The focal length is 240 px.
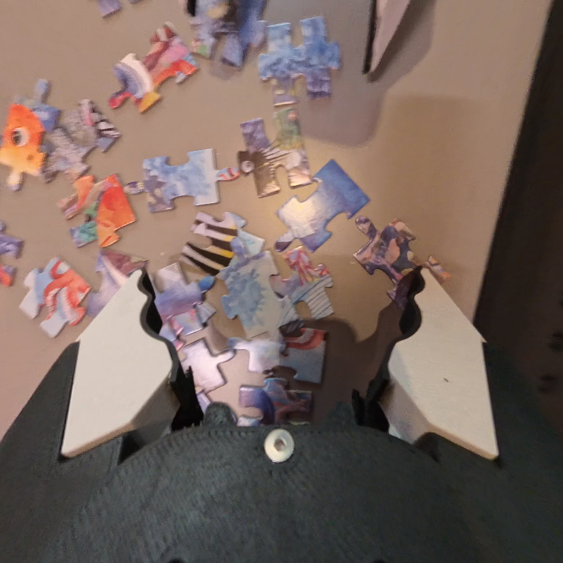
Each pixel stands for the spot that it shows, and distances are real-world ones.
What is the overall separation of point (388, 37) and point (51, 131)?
0.687 feet

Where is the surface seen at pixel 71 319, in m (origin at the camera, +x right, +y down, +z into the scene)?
(-0.145, 0.026, 0.163)

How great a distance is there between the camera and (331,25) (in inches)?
5.47

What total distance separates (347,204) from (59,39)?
21.6 cm

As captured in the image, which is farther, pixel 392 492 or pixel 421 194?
pixel 421 194

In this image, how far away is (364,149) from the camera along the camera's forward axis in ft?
0.462

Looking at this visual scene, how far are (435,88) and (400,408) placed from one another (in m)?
0.171

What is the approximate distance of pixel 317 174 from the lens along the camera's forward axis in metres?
0.144

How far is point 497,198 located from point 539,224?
0.025 metres

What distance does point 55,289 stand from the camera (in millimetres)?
163

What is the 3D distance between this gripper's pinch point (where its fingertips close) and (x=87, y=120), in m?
0.157

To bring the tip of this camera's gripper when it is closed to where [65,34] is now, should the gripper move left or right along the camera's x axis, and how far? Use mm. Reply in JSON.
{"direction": "left", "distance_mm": 141}

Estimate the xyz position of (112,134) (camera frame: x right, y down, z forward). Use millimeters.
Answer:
(-111, -96, 154)

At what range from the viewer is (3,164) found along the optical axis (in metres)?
0.162

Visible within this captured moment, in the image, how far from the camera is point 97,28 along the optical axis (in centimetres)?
15.2

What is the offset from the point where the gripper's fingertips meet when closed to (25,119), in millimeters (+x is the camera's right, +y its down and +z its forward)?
(-173, -94, 8)

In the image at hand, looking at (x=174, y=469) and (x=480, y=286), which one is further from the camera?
(x=480, y=286)

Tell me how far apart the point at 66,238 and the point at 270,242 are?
140mm

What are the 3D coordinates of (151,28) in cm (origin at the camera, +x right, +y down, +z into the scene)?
(-8.2, -16.0, 14.9)

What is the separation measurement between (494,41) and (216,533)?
0.775 ft

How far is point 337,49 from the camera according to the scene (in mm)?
139

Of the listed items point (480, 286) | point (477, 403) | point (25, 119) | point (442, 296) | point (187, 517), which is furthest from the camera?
point (25, 119)

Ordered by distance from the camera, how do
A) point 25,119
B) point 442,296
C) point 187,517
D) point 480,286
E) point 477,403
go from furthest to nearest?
point 25,119, point 480,286, point 442,296, point 477,403, point 187,517

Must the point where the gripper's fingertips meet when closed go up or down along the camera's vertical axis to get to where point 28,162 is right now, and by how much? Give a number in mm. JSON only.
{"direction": "up", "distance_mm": 65}

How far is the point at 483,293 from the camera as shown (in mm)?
136

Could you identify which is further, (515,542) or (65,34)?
(65,34)

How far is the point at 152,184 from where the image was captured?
15.4 centimetres
